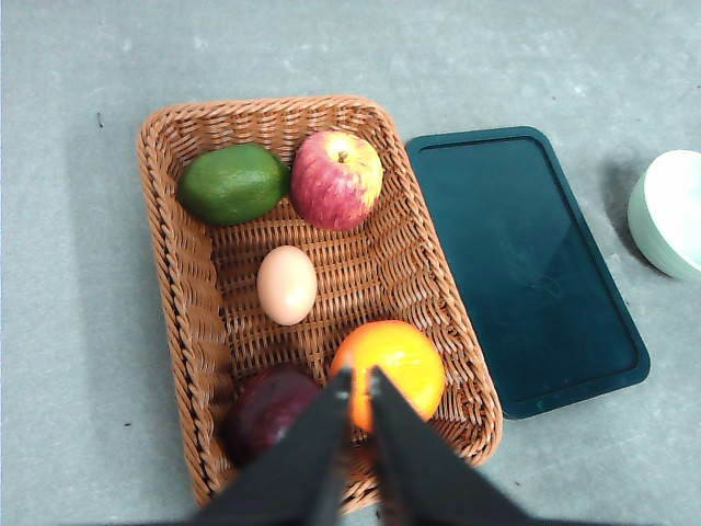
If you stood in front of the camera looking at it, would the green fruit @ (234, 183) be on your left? No.
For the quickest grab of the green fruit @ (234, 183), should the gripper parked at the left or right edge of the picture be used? Left.
